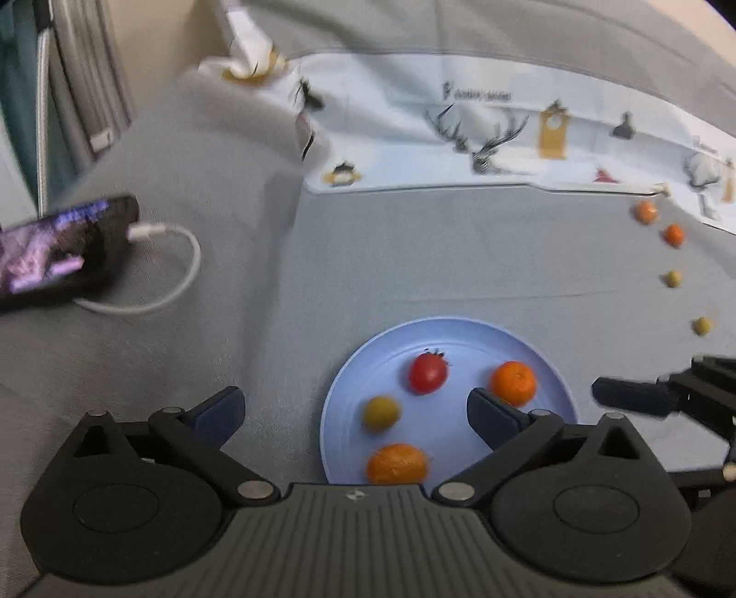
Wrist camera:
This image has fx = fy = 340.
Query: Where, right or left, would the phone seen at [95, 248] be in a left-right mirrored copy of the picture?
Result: Right.
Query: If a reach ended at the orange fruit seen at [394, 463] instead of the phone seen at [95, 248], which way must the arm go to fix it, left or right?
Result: Left.
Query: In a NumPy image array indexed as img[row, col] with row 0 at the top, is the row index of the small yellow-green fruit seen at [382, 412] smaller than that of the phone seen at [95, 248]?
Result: No.
